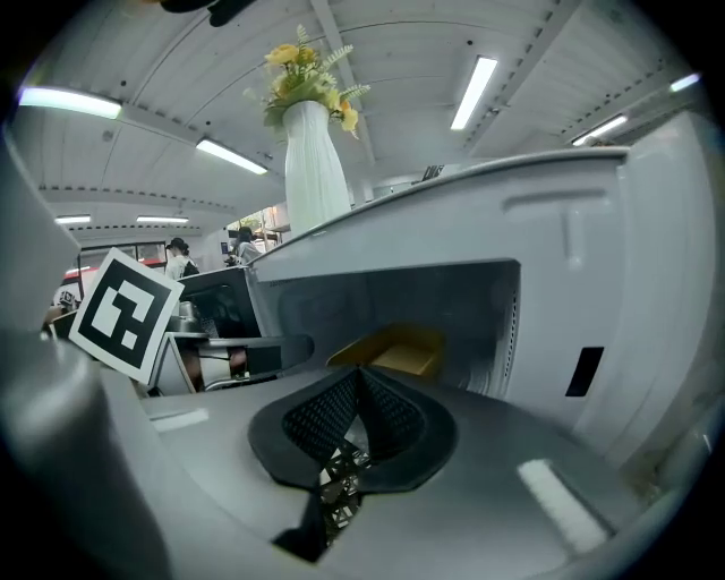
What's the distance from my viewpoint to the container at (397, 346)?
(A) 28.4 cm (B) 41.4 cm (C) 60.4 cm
A
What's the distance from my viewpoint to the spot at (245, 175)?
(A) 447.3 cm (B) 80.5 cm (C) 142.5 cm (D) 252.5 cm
D
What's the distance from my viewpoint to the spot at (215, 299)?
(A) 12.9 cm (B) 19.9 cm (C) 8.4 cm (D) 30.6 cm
B
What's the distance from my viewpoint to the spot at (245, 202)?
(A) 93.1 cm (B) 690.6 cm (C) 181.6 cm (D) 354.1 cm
D
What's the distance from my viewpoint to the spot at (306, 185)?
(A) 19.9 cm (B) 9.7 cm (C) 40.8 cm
A
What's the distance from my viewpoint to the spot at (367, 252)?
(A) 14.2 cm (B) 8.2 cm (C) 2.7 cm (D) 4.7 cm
B
